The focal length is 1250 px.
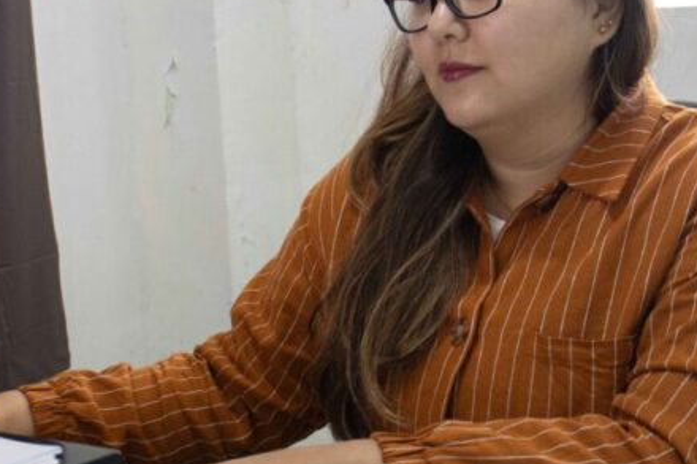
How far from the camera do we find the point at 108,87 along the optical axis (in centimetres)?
264

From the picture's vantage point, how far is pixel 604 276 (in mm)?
1277

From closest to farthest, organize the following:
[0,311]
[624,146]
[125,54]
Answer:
[624,146], [0,311], [125,54]

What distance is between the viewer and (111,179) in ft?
8.70

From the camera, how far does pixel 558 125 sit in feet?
4.63

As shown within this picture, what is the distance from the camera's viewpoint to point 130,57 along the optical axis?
8.84 ft

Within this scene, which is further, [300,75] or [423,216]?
[300,75]

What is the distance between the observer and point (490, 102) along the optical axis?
136cm

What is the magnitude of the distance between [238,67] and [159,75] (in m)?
0.17

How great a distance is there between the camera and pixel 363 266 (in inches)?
56.3

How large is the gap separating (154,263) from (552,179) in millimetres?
1505

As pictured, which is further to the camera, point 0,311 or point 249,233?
point 249,233

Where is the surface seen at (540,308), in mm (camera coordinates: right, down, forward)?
(198, 78, 1294)

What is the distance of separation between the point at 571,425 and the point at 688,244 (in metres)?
0.23

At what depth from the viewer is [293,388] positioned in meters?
1.49

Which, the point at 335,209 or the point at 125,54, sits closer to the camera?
the point at 335,209

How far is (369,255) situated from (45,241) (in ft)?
3.60

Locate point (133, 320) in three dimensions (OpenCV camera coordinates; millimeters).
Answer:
(-467, 193, 2719)

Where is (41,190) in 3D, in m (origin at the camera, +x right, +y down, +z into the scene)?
(-0.58, -0.08, 2.35)

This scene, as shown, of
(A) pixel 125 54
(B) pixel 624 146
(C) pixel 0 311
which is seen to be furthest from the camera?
(A) pixel 125 54

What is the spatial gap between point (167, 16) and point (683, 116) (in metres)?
1.53

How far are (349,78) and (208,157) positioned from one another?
0.36 metres

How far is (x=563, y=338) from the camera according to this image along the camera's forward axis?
1275 mm
